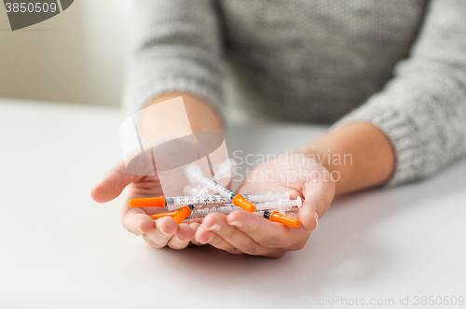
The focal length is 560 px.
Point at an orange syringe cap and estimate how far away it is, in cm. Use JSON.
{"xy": [148, 202], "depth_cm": 43.4}
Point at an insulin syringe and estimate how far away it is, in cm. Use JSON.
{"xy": [200, 201], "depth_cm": 45.6}
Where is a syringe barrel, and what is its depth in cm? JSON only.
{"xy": [208, 182], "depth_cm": 48.3}
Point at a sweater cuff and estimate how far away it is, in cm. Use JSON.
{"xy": [171, 86], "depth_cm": 61.0}
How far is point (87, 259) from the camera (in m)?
0.44
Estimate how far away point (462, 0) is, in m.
0.63
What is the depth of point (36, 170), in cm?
58.1
